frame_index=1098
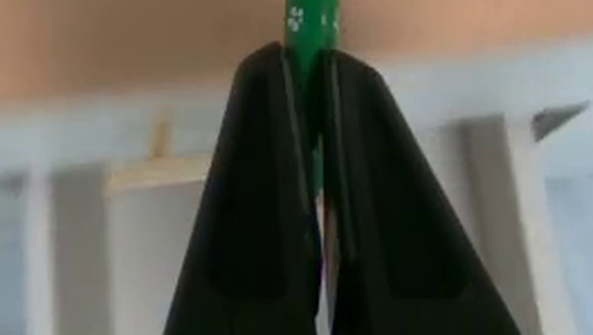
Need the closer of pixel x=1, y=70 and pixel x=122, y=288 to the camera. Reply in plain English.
Of pixel x=122, y=288 and pixel x=1, y=70, the one nearer the lens is pixel x=1, y=70.
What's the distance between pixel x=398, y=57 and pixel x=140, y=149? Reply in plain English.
A straight line from pixel x=398, y=57 to pixel x=140, y=149 would be 187 millimetres long.
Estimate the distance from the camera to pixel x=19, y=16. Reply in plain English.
In this image, the depth of pixel x=19, y=16 is roughly 253 millimetres.
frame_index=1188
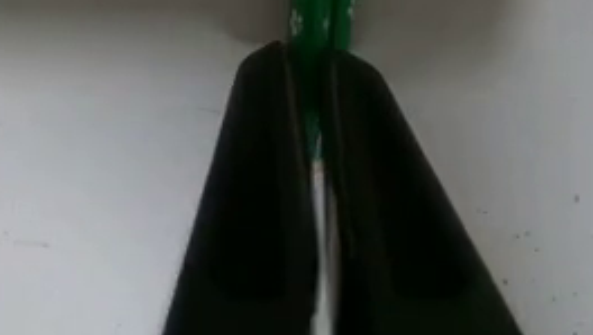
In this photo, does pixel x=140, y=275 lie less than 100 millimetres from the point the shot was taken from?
nope
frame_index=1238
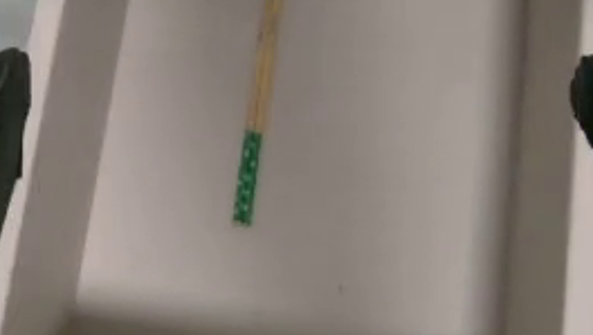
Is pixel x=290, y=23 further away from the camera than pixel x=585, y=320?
yep
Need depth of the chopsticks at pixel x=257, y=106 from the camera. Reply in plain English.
The distance from the camera to the chopsticks at pixel x=257, y=106 comes out to 600 millimetres.
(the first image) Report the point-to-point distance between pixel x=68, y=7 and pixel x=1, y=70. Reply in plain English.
The vector from pixel x=68, y=7 to pixel x=1, y=70 has a length of 32 millimetres.
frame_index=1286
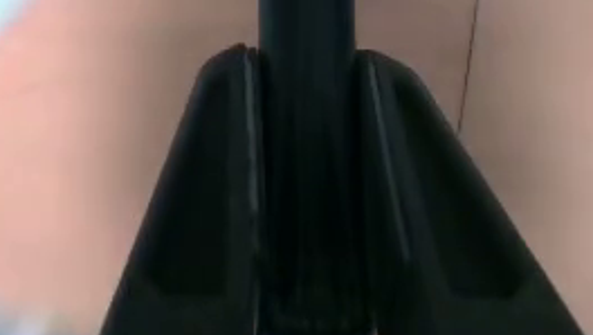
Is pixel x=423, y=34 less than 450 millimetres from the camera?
yep
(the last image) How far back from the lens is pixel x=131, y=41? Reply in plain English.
Looking through the camera, pixel x=131, y=41 is about 221 millimetres away.
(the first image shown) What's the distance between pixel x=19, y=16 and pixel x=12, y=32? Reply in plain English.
As the crow flies, pixel x=19, y=16 to pixel x=12, y=32 is 6 millimetres.
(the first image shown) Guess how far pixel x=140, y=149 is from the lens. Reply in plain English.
The depth at pixel x=140, y=149 is 389 millimetres.
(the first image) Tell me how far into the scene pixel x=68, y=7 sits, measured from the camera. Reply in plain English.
Judging by eye, pixel x=68, y=7 is 253 millimetres from the camera.
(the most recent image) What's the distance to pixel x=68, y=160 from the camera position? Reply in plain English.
Judging by eye, pixel x=68, y=160 is 215 millimetres from the camera.
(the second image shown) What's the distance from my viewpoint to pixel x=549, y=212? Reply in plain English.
Seen from the camera, pixel x=549, y=212 lies at a depth of 171 millimetres.
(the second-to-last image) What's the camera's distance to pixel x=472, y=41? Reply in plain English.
The range from the camera to pixel x=472, y=41 is 596 millimetres.
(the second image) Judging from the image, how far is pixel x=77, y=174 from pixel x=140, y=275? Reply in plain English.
Measured in 3D, the distance from pixel x=77, y=174 to pixel x=140, y=275 is 30 millimetres.
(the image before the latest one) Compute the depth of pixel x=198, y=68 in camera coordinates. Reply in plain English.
The depth of pixel x=198, y=68 is 604 millimetres.
